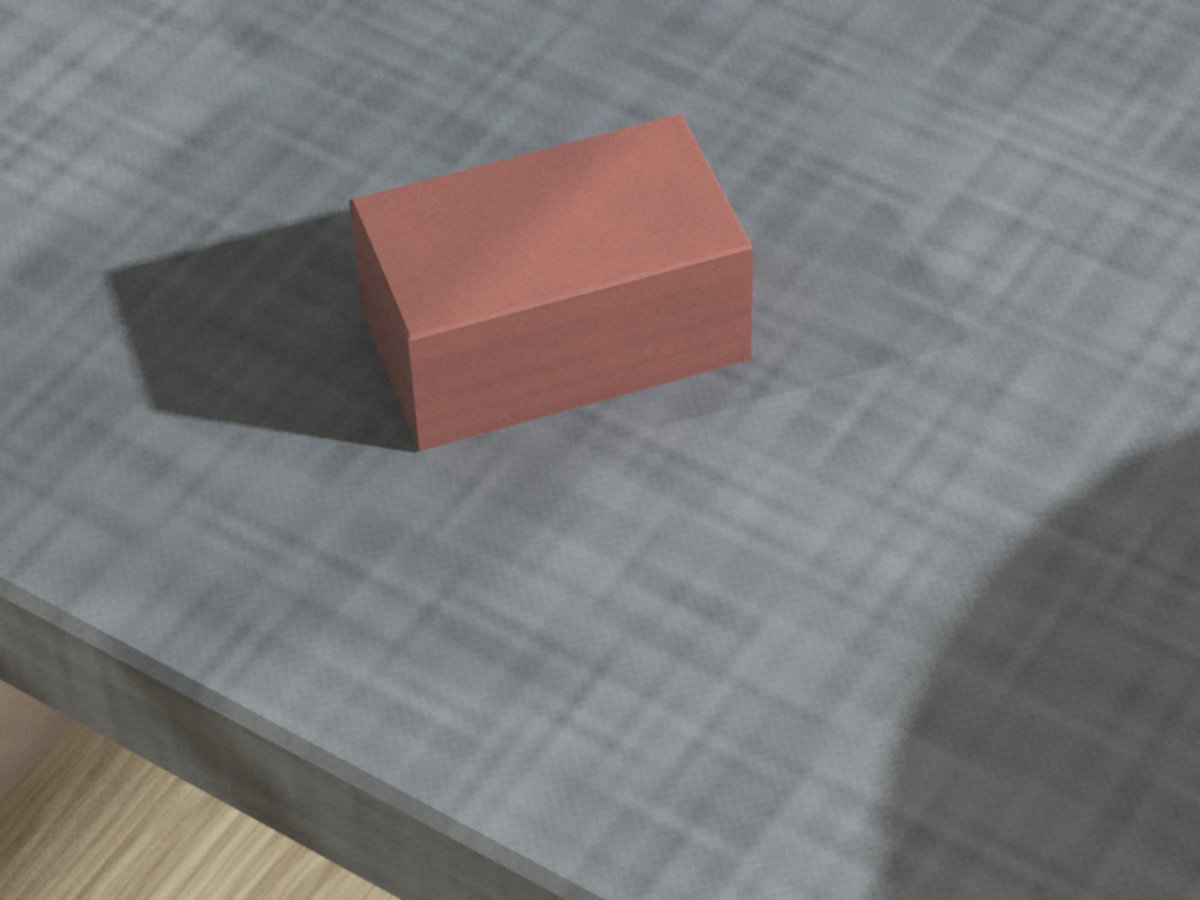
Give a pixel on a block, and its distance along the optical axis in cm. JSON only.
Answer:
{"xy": [553, 280], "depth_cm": 51.8}

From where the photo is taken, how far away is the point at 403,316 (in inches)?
20.21

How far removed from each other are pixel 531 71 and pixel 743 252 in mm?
85

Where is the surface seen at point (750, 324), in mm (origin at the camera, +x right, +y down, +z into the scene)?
(25, -21, 535)

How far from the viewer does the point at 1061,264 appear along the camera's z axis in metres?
0.555

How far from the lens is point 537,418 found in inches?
21.04

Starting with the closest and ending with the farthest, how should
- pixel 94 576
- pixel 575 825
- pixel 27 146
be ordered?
pixel 575 825 → pixel 94 576 → pixel 27 146

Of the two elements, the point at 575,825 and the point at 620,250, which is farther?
the point at 620,250

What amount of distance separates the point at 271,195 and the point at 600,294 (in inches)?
3.17

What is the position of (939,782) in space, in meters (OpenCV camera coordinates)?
(0.050, 0.049, 0.487)

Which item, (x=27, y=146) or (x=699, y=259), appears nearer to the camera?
(x=699, y=259)

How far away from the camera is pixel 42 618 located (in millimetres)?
513

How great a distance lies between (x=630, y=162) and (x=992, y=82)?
8.4 cm

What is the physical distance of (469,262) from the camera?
20.50 inches

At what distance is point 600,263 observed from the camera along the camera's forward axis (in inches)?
20.46

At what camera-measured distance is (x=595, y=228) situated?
52.5cm

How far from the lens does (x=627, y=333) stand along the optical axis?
1.728 feet

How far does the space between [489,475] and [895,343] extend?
72mm
